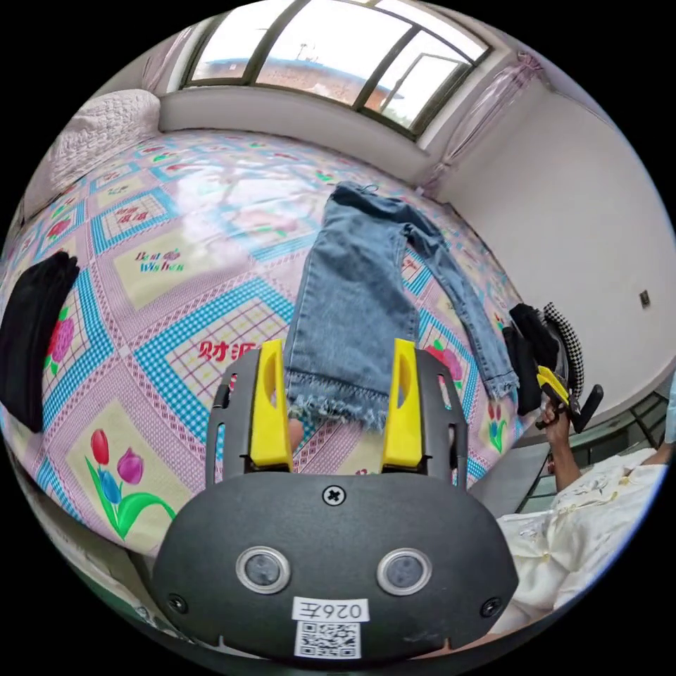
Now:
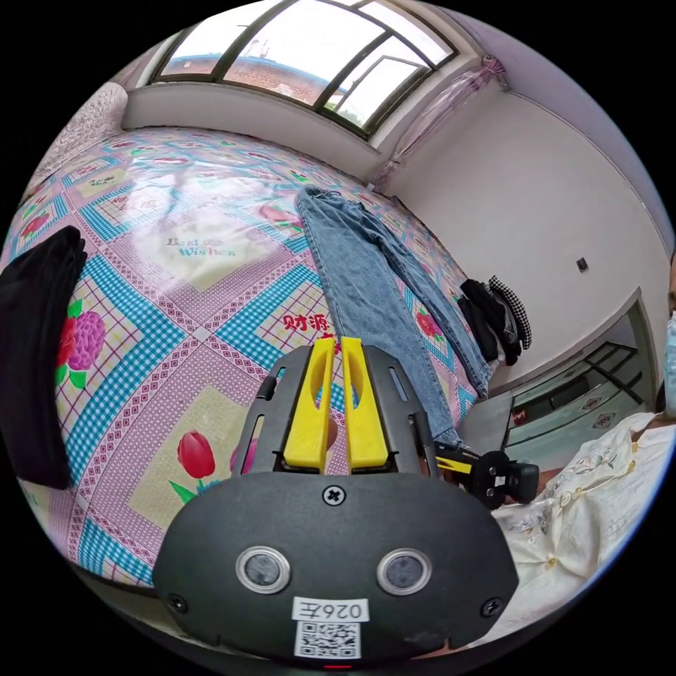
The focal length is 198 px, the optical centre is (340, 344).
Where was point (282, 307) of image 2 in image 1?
[206, 331]
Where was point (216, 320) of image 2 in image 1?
[139, 339]
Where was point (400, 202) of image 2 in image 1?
[453, 209]
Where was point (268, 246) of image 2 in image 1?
[227, 257]
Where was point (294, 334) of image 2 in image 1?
[206, 364]
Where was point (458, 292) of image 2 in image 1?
[505, 318]
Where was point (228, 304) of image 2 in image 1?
[154, 324]
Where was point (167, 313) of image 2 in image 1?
[107, 329]
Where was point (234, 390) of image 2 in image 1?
[132, 408]
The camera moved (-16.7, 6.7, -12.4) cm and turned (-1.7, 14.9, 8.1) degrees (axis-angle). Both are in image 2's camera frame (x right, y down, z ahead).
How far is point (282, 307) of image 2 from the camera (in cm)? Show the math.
Same point in image 1: (206, 331)
Lens distortion: too large to triangulate
Estimated depth ≈ 32.0 cm
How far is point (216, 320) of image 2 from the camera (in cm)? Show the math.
Same point in image 1: (139, 339)
Lens distortion: too large to triangulate
Estimated depth ≈ 24.3 cm
